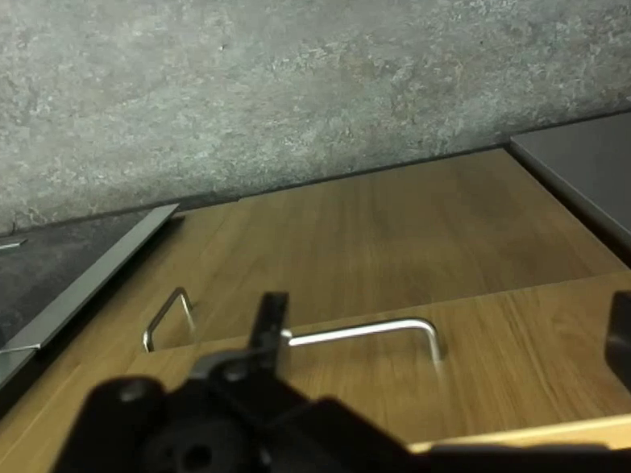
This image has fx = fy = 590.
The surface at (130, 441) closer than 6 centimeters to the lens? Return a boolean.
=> False
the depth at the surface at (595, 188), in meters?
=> 0.623 meters
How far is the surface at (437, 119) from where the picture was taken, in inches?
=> 42.6 inches
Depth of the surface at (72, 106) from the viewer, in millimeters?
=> 1120 millimeters
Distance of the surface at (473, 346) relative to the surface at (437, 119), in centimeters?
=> 76.6 centimeters
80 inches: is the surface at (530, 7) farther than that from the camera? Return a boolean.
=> False
